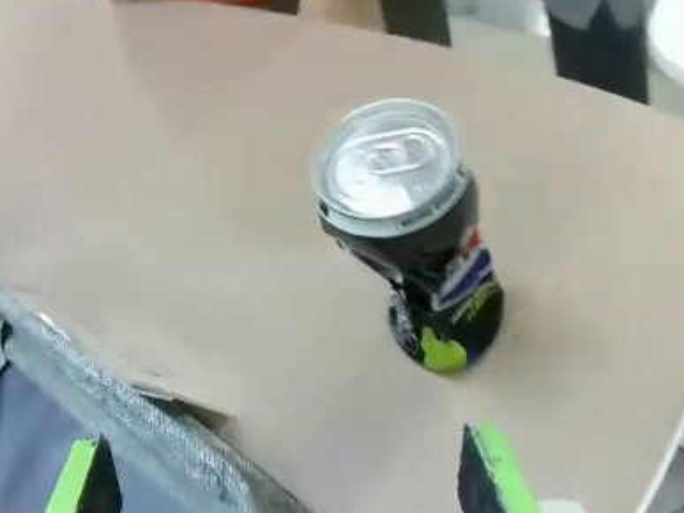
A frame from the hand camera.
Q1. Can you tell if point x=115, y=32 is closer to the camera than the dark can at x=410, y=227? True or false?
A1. False.

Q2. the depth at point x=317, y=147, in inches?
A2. 16.3 in.

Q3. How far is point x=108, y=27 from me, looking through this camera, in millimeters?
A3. 587 mm.

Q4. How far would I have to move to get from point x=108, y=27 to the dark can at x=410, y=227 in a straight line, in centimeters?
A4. 50.6 cm.

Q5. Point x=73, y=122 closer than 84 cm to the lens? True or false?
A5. True.

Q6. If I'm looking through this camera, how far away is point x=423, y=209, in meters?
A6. 0.209 m.

